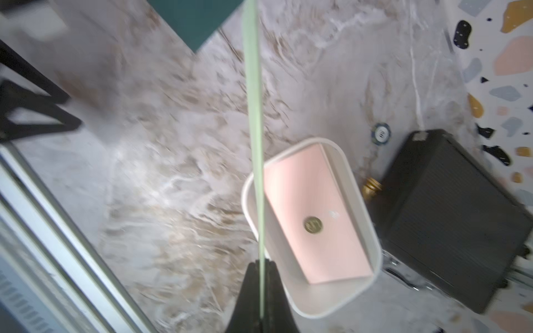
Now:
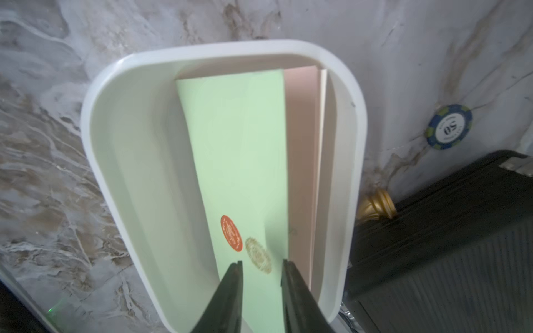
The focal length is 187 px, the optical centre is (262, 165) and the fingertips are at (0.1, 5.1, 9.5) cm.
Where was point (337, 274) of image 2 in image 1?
[368, 227]
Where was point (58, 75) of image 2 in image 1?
[197, 194]
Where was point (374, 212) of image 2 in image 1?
[371, 191]
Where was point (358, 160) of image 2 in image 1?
[348, 168]
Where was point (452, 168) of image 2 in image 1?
[395, 150]
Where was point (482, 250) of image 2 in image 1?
[425, 180]
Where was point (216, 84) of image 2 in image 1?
[283, 165]
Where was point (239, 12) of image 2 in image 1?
[270, 132]
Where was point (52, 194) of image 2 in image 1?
[196, 266]
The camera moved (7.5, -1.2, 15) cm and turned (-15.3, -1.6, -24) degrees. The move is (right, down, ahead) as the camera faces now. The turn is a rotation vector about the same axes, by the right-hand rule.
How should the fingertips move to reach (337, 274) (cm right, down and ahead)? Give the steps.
Same point in image 1: (368, 227)
Lens distortion: small
Corrected for the turn = (368, 227) rotated by (15.3, 1.6, 24) degrees = (344, 212)
Disparity in y = 212 - 274 = -62 px
Pixels from centre = 212 - 165 = 47 px
Depth = (focal length * move down - pixels from centre * move ahead) / disparity = (187 * (-1.2) - 47 * 15) / (-62) = (-224.4 - 705) / (-62) = -929.4 / (-62) = 15.0 cm
Right of the camera ≈ 6.0 cm
Down from the camera ≈ 8.1 cm
From the fingertips = (right, down, depth) - fingertips = (6.0, 8.1, 15.0) - (0.1, 5.1, 9.5) = (5.9, 3.0, 5.5) cm
Would closing now pinch that exact spot? no
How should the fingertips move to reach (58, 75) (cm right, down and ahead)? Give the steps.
Same point in image 1: (197, 194)
Lens distortion: small
Corrected for the turn = (197, 194) rotated by (15.3, 1.6, 24) degrees = (206, 117)
Disparity in x = 206 - 58 = 148 px
Pixels from centre = 206 - 262 = -56 px
Depth = (focal length * move right - pixels from centre * move ahead) / disparity = (187 * 7.5 - (-56) * 15) / 148 = (1402.5 - (-840)) / 148 = 2242.5 / 148 = 15.2 cm
Right of the camera ≈ -16.6 cm
Down from the camera ≈ -6.8 cm
From the fingertips = (right, down, depth) - fingertips = (-16.6, -6.8, 15.2) - (0.1, 5.1, 9.5) = (-16.7, -11.9, 5.7) cm
Would closing now pinch that exact spot? no
